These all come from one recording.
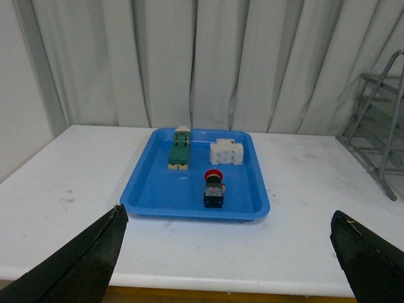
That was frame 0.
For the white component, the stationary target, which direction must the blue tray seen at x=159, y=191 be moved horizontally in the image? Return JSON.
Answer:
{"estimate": "right"}
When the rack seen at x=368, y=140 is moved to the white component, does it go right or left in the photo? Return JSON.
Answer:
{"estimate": "left"}
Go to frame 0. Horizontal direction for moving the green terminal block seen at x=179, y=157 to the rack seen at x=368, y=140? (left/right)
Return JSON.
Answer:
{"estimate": "right"}
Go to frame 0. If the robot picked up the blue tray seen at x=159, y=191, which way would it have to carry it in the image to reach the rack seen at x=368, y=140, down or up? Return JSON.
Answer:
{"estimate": "up"}
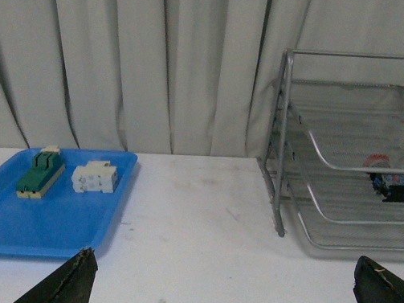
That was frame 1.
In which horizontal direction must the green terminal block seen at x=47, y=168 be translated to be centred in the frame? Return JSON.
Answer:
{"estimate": "right"}
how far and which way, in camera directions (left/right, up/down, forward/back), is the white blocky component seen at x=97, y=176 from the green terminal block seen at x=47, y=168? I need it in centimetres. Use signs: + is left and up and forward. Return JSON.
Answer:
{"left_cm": -10.6, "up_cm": -1.6, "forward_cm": -3.2}
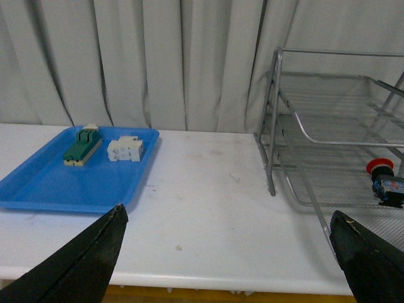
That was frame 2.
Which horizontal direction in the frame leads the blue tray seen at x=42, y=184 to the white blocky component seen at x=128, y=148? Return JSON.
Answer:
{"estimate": "right"}
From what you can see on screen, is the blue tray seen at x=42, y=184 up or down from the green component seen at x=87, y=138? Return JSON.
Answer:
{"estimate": "down"}
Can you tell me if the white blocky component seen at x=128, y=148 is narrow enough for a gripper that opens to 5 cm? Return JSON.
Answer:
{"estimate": false}
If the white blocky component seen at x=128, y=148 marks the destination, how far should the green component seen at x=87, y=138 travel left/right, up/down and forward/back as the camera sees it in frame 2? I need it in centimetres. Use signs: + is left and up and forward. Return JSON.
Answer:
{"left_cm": -10.9, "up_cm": -2.4, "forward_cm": -3.1}
